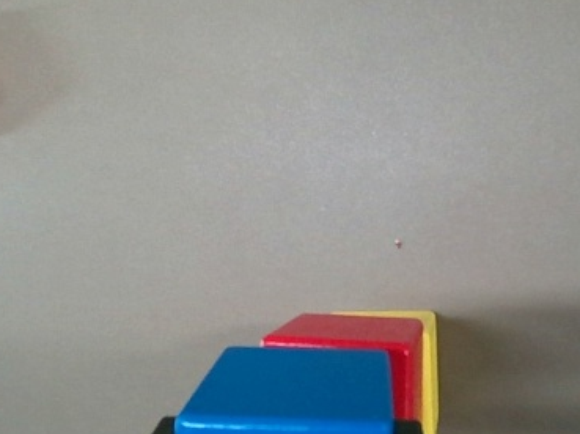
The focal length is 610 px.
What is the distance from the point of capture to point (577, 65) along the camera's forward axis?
25.8 cm

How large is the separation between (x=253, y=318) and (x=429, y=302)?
0.087 meters

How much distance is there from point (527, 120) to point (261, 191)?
0.420 feet

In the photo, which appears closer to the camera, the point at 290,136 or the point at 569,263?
the point at 569,263

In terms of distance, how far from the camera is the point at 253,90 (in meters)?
0.301

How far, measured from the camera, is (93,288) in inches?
12.93

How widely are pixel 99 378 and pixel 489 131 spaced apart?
0.771ft

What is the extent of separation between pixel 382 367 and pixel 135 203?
19.3cm

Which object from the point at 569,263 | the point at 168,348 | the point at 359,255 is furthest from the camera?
the point at 168,348

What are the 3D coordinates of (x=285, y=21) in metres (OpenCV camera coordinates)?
(-0.002, -0.094, 0.296)

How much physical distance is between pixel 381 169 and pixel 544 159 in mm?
73

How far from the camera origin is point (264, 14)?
29.9 centimetres

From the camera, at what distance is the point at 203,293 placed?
310 mm

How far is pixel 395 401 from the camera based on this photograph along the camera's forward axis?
18.6cm

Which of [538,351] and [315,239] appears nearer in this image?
[538,351]

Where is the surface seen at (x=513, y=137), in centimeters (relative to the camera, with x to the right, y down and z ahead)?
(10.0, -3.6, 26.6)

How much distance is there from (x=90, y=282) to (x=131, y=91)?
102 mm

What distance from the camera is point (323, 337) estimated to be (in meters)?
0.199

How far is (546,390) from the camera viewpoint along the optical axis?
263mm

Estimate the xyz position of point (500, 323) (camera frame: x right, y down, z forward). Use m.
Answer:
(0.095, 0.048, 0.268)

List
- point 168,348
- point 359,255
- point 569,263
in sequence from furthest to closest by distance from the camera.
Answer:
point 168,348 → point 359,255 → point 569,263

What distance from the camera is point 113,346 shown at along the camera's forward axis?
325 mm
